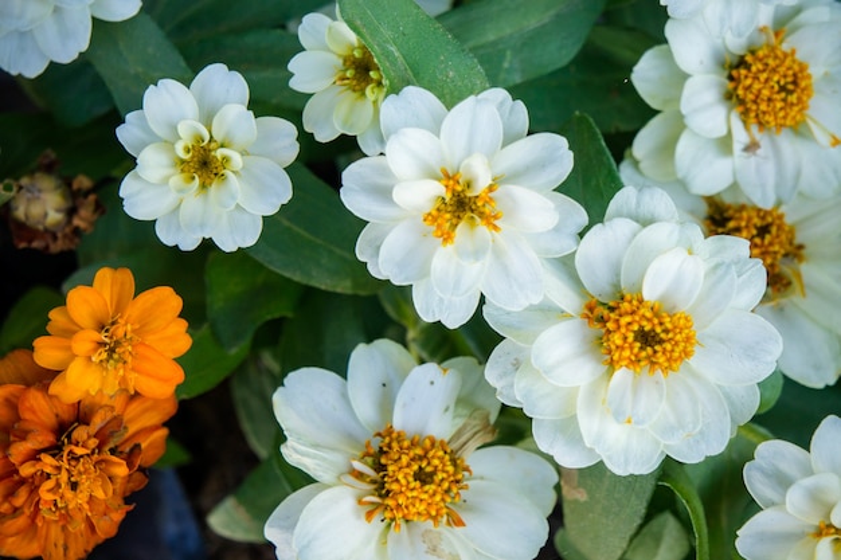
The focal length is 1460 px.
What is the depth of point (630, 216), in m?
0.24
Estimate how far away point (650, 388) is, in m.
0.24
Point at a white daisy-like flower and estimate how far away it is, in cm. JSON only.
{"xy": [640, 343], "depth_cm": 24.2}
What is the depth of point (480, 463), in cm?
26.5
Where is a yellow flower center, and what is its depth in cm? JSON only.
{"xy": [411, 478], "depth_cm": 25.5}
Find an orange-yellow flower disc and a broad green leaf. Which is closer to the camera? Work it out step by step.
Orange-yellow flower disc: pixel (114, 340), depth ≈ 24.8 cm
Broad green leaf: pixel (315, 239), depth ≈ 28.0 cm
Compare the depths: 24.8 < 28.0
Closer: orange-yellow flower disc
